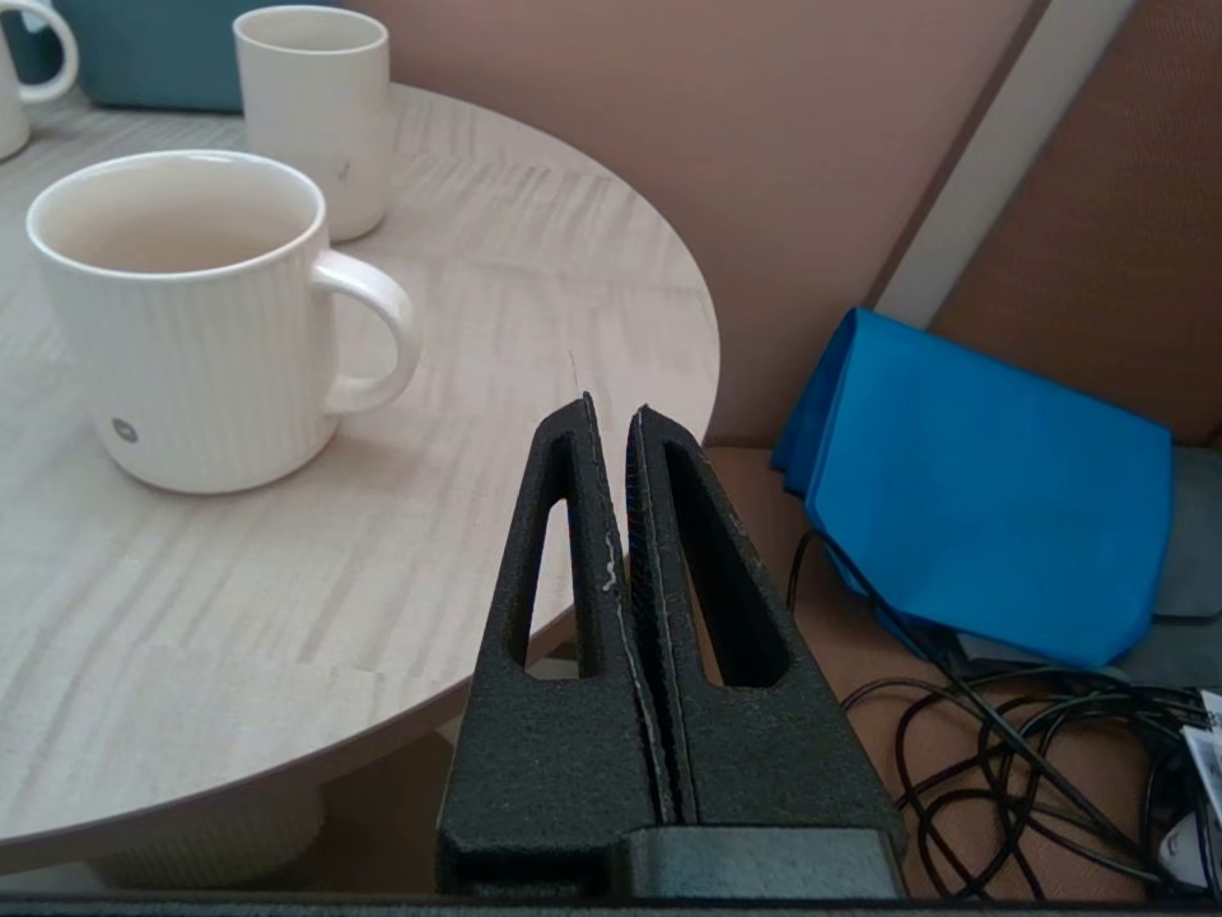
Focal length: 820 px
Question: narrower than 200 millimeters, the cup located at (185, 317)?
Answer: Yes.

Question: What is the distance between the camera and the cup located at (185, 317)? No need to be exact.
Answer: Approx. 24 centimeters.

